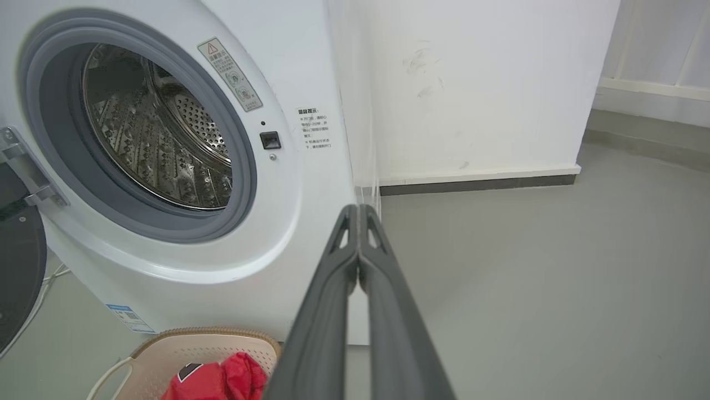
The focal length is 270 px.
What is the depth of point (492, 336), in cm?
57.1
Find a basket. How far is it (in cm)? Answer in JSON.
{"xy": [166, 347], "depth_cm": 51.4}
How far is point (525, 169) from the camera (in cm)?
93.2
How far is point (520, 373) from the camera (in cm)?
50.4
